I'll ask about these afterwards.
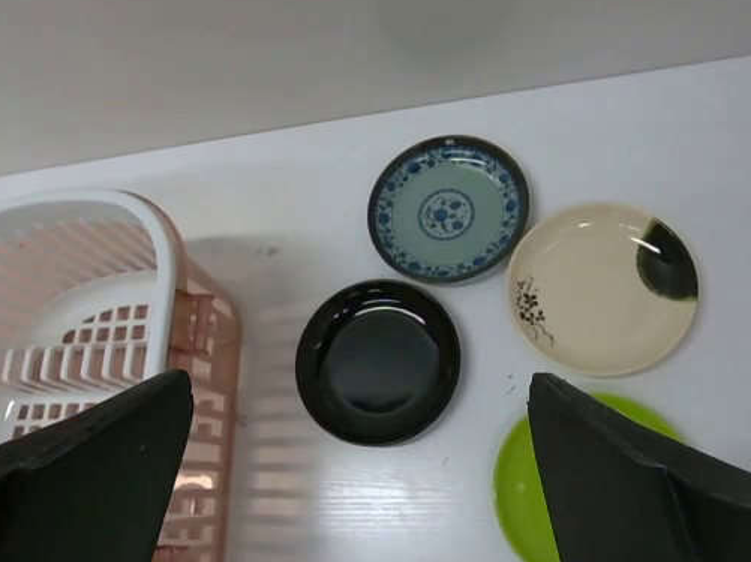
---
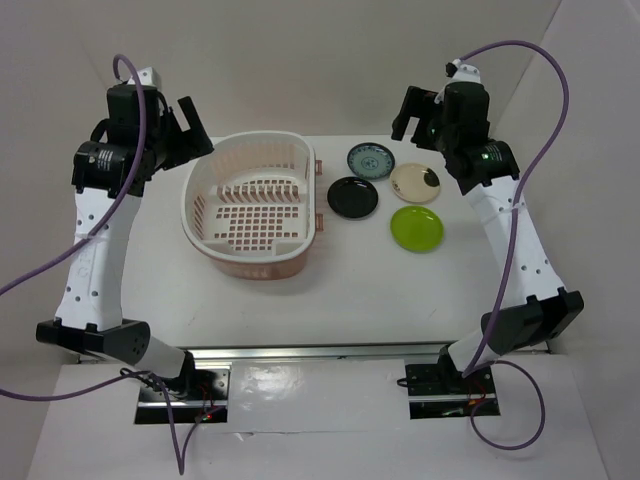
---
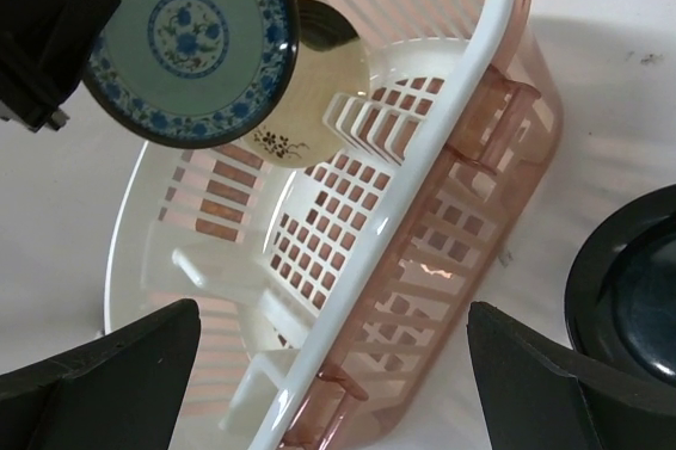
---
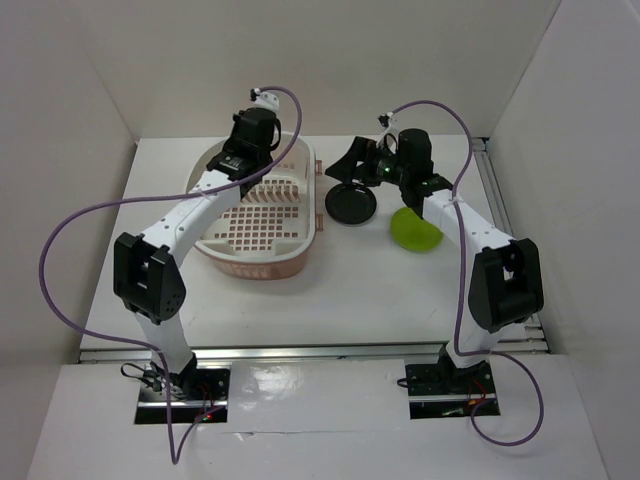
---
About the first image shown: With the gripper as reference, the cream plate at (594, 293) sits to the right.
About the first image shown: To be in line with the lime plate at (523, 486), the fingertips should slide 119 millimeters to the right.
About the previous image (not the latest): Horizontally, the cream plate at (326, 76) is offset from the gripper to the left.
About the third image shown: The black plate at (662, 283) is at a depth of 282 millimeters.
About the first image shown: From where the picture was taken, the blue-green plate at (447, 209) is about 562 millimeters away.
